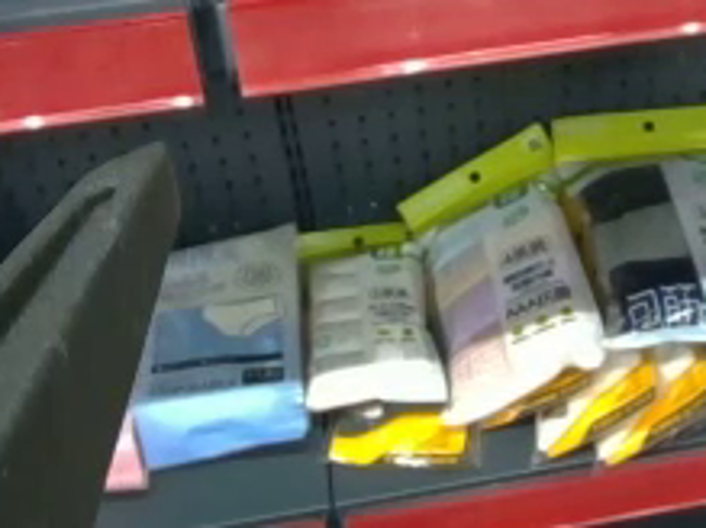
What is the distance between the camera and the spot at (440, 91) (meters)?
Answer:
0.847
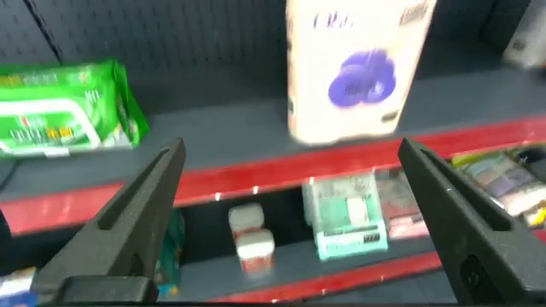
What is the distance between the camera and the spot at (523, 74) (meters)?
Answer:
0.491
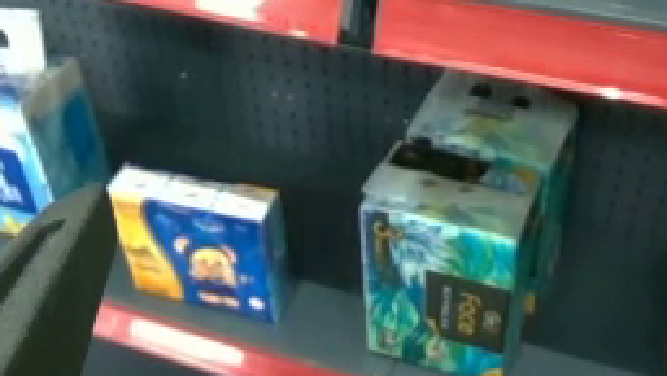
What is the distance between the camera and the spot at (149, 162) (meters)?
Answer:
1.021
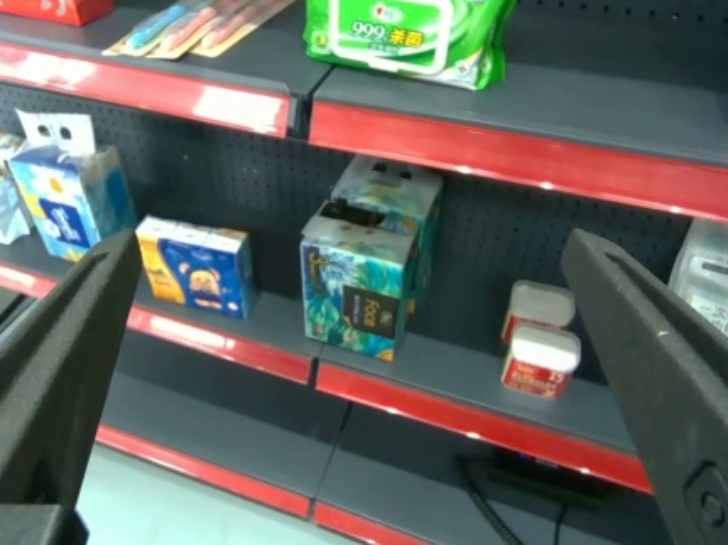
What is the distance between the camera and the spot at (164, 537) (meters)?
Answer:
1.019
